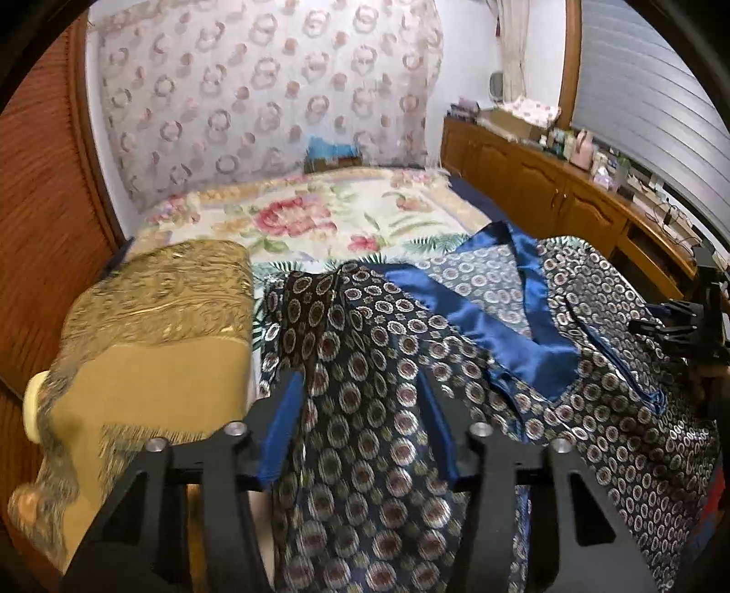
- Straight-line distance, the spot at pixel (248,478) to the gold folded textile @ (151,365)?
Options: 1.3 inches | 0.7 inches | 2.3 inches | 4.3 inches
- 4.3 inches
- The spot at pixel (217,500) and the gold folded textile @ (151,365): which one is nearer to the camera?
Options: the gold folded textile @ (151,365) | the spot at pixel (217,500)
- the spot at pixel (217,500)
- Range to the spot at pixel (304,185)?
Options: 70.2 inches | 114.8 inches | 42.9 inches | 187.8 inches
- 42.9 inches
